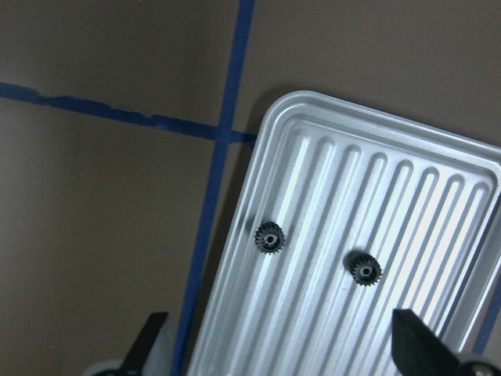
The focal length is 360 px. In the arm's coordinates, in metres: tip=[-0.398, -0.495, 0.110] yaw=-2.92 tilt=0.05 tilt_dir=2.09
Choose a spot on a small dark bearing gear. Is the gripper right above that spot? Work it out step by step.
Small dark bearing gear: pixel (270, 239)
Spot straight below the gripper: (267, 250)
Gap right in the image ≈ 0.003 m
Gap up in the image ≈ 0.007 m
Image right, in the arm's axes = (cos(yaw), sin(yaw)) = (cos(-2.92), sin(-2.92)) = (-0.976, -0.220)
Image up, in the arm's axes = (-sin(yaw), cos(yaw)) = (0.220, -0.976)
Move = gap right × image right + gap up × image up = 0.003 × (-0.976, -0.220) + 0.007 × (0.220, -0.976) = (-0.001, -0.007) m
New position = tip + move = (-0.398, -0.495) + (-0.001, -0.007) = (-0.399, -0.502) m
Distance to move = √((-0.001)² + (-0.007)²) = 0.007 m
Lined up (within 0.02 m)? 0.007 < 0.02, so yes
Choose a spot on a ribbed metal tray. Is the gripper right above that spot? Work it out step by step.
Ribbed metal tray: pixel (350, 176)
Spot straight below the gripper: (267, 250)
Gap right in the image ≈ 0.061 m
Gap up in the image ≈ 0.052 m
Image right, in the arm's axes = (cos(yaw), sin(yaw)) = (cos(-2.92), sin(-2.92)) = (-0.976, -0.220)
Image up, in the arm's axes = (-sin(yaw), cos(yaw)) = (0.220, -0.976)
Move = gap right × image right + gap up × image up = 0.061 × (-0.976, -0.220) + 0.052 × (0.220, -0.976) = (-0.048, -0.064) m
New position = tip + move = (-0.398, -0.495) + (-0.048, -0.064) = (-0.446, -0.559) m
Distance to move = √((-0.048)² + (-0.064)²) = 0.080 m
Lined up (within 0.02 m)? 0.080 ≥ 0.02, so no
